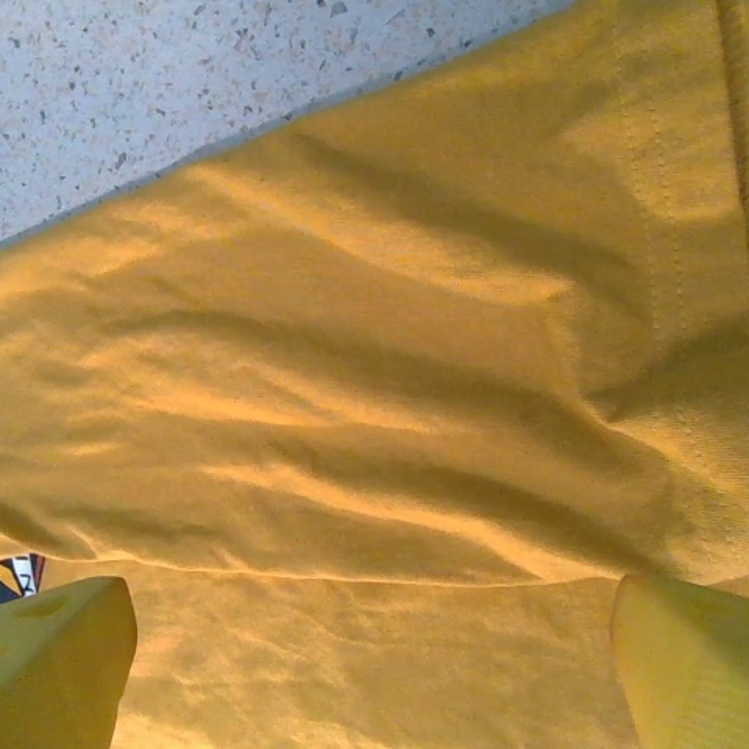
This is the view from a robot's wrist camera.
[request] Specify the displacement of the fingertips to the yellow cloth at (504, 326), resolved along the gripper's left-right, up-down and forward-back axes. Answer in millimetres.
[reply] 39 mm to the right, 8 mm up and 97 mm forward
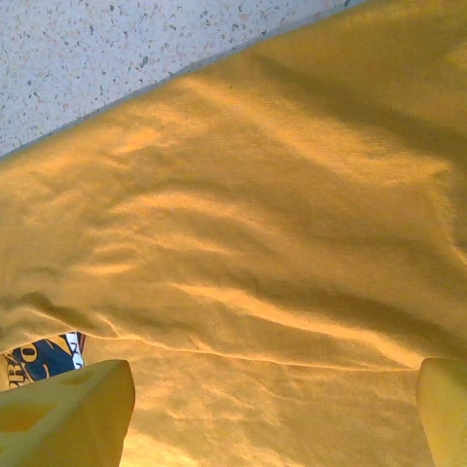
[request] Specify the displacement of the fingertips to the yellow cloth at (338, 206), resolved along the gripper's left-right, up-down and forward-back axes. Answer in millimetres.
[reply] 29 mm to the right, 10 mm up and 89 mm forward
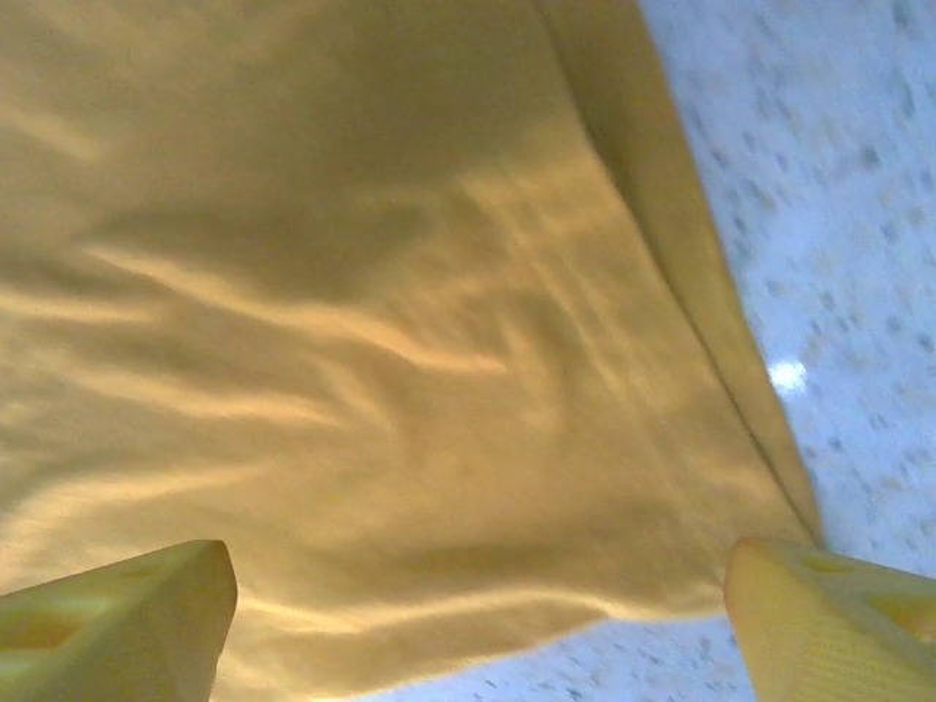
[request] Specify the displacement of the fingertips to the yellow cloth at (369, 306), resolved along the gripper's left-right, up-down and forward-back axes. Answer in millimetres.
[reply] 25 mm to the left, 24 mm up and 57 mm forward
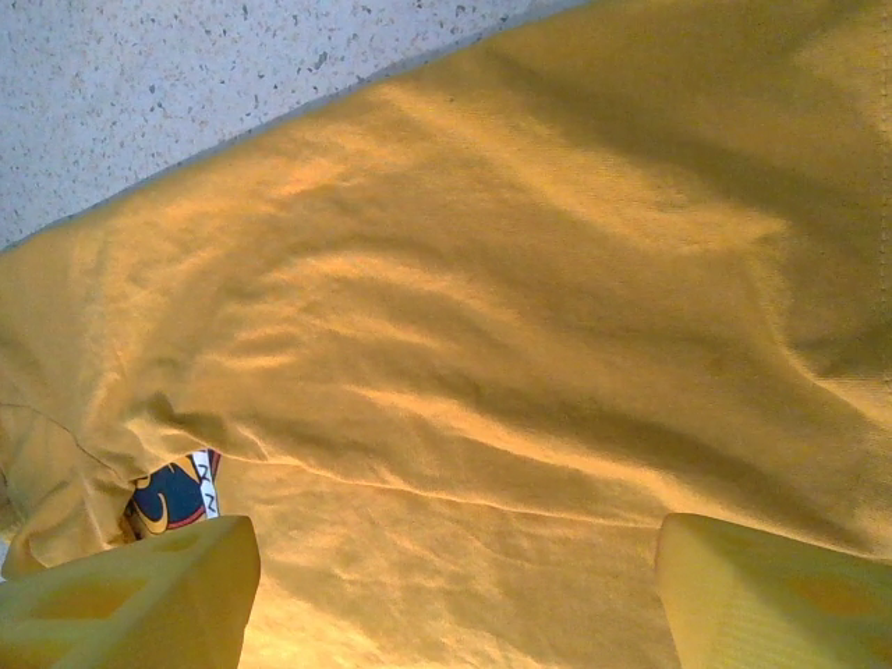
[request] Specify the displacement of the fingertips to the yellow cloth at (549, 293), resolved along the gripper's left-right, up-down and forward-back axes. Answer in millimetres.
[reply] 30 mm to the right, 9 mm up and 92 mm forward
